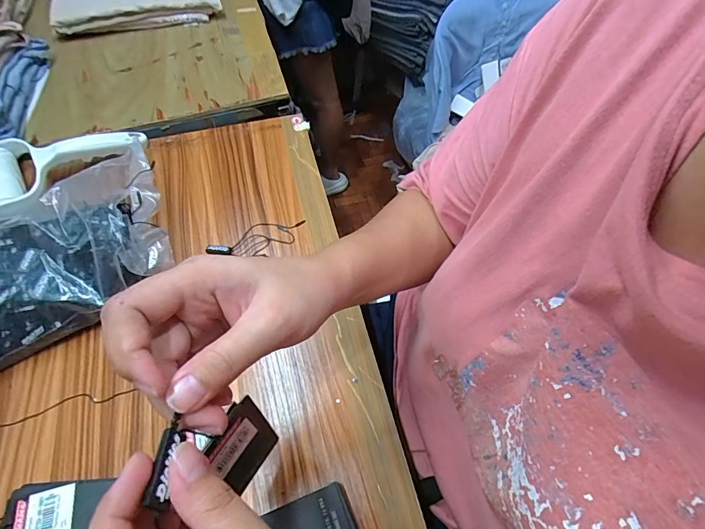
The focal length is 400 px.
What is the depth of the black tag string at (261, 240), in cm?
46.8
